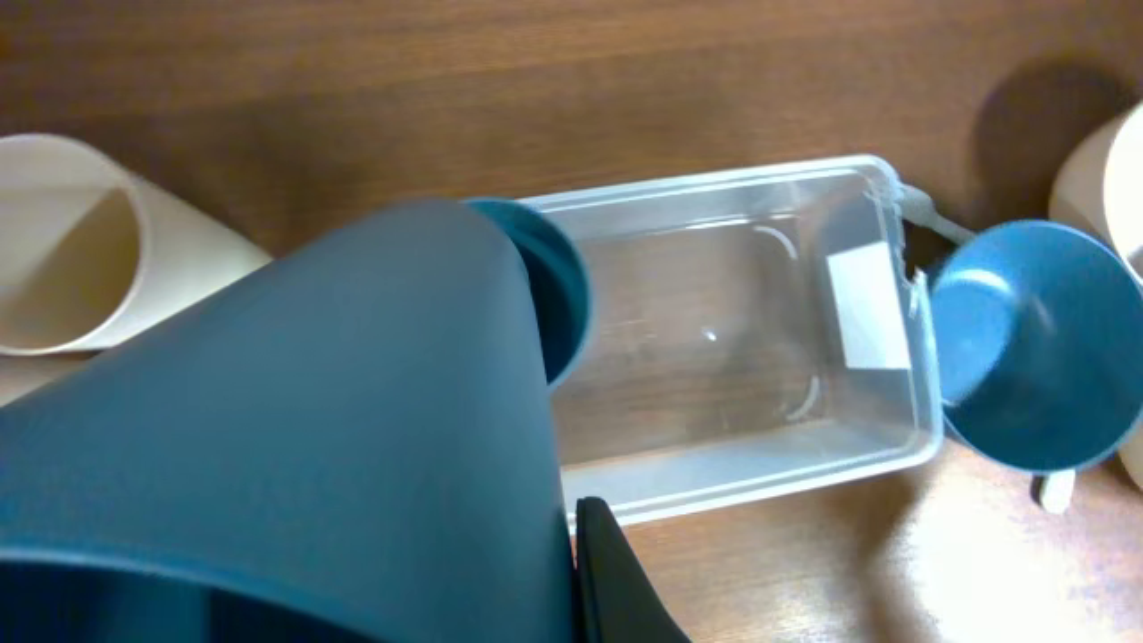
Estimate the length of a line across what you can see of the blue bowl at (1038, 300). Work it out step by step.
Real span ≈ 16.8 cm
Edges: (1037, 222), (1037, 472)
Apparent span = 472 - 222 = 250 px
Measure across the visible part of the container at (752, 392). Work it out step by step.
Real span ≈ 18.5 cm
Edges: (715, 173), (760, 497)
Apparent span = sqrt((760 - 715)^2 + (497 - 173)^2) = 327 px
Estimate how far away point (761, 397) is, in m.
0.430
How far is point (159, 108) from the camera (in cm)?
40.3
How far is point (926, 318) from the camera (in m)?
0.337
